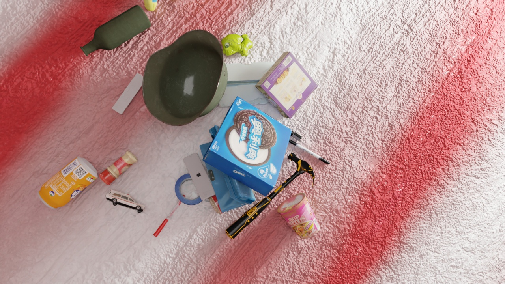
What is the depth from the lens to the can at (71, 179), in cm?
98.9
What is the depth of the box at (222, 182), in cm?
102.2
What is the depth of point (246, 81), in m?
1.09
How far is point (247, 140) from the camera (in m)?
0.97
